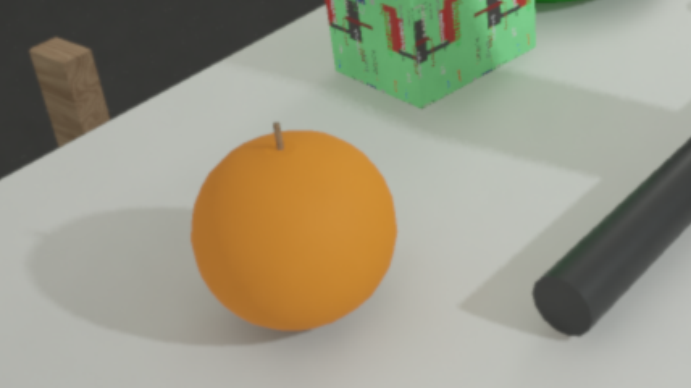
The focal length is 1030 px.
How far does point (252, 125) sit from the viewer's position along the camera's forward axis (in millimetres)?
518

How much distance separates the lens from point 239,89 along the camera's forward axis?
1.812ft

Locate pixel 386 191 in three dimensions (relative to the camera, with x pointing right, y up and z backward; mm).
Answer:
(15, 1, -368)

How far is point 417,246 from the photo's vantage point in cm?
41.7

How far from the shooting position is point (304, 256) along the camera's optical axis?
1.127ft

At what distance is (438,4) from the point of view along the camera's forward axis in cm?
48.9

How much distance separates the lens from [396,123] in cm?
50.2

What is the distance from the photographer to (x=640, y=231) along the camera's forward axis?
0.368 m

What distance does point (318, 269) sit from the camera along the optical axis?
346mm

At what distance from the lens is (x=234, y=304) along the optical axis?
1.183 feet
